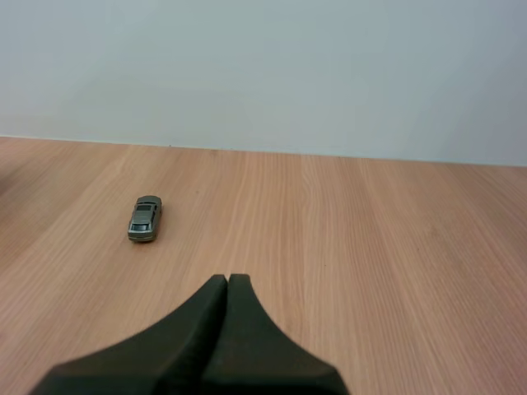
How far from the camera would you say the car is?
A. 14 cm
B. 31 cm
C. 6 cm
Answer: B
Compared to 4 cm, is the car wider?
A. Yes
B. No
Answer: B
